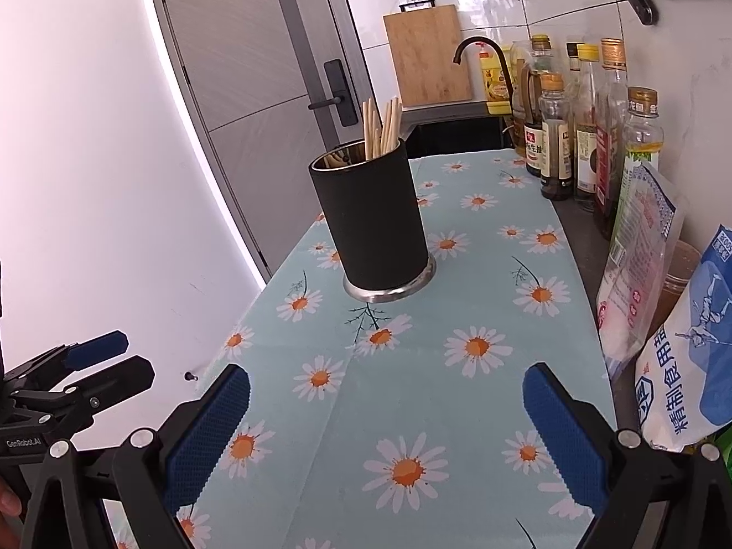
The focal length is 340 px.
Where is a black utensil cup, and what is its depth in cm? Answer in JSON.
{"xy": [367, 200], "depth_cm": 33.1}
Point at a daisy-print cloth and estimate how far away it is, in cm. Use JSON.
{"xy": [386, 475], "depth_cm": 22.5}
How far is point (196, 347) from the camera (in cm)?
148.8
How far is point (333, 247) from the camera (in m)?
0.524
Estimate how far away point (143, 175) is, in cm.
119.5
